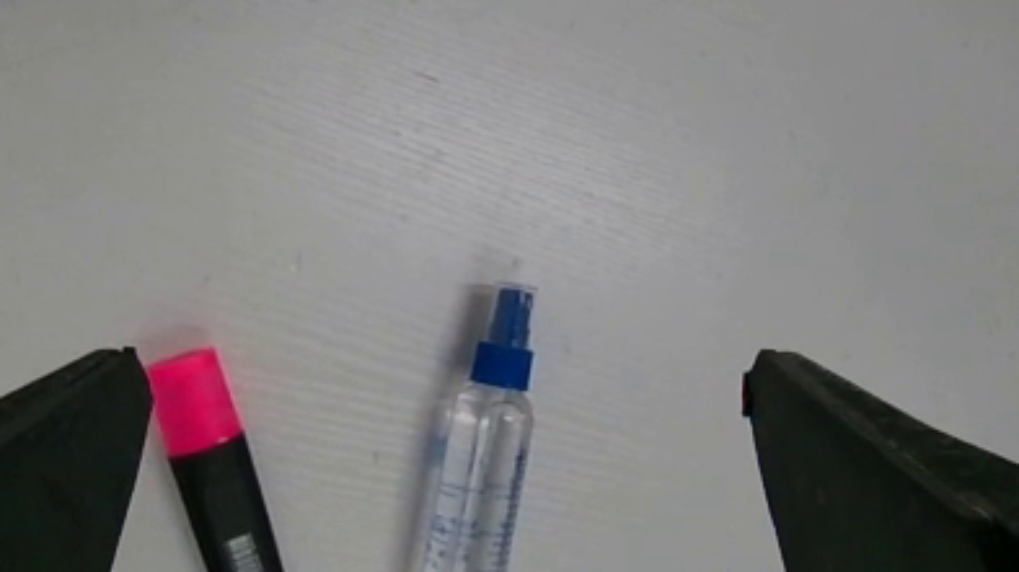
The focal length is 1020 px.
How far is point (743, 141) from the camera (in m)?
0.450
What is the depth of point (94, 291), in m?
0.354
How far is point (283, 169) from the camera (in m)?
0.378
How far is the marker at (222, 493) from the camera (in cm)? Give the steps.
Physical size ≈ 2.7 cm
Endpoints: (183, 505), (258, 484)
Size in pixels = √((258 - 183)² + (505 - 484)²) = 78 px
Distance from the camera = focal length · physical size / size in pixels = 1020 · 2.7 / 78 = 35.3 cm
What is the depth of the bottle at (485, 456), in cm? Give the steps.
Physical size ≈ 3.6 cm
Endpoints: (433, 449), (525, 463)
Size in pixels = √((525 - 433)² + (463 - 449)²) = 93 px
Distance from the camera = focal length · physical size / size in pixels = 1020 · 3.6 / 93 = 39.5 cm
